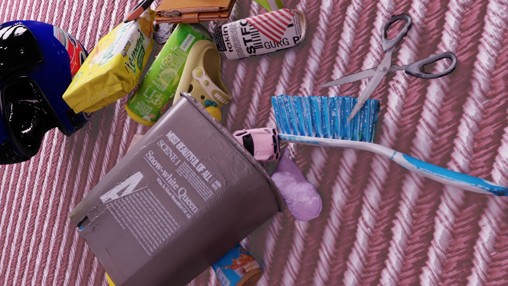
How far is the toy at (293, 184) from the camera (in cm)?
55.6
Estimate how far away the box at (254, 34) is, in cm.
61.9
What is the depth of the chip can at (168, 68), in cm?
70.8
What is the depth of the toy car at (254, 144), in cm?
58.5
